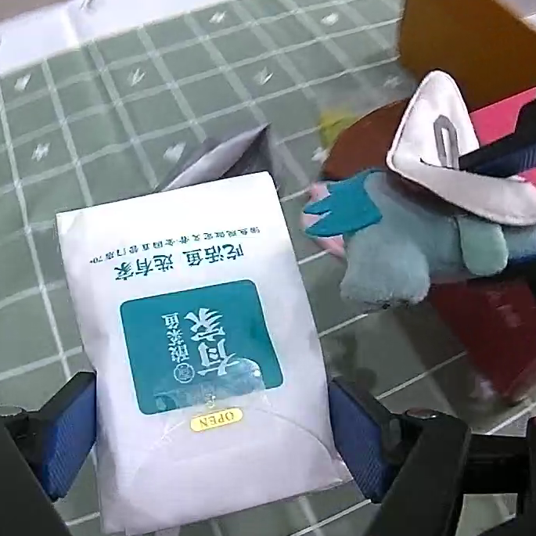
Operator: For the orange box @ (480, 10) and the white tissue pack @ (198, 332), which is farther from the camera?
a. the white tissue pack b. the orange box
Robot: b
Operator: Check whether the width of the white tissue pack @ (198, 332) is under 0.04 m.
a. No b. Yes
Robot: a
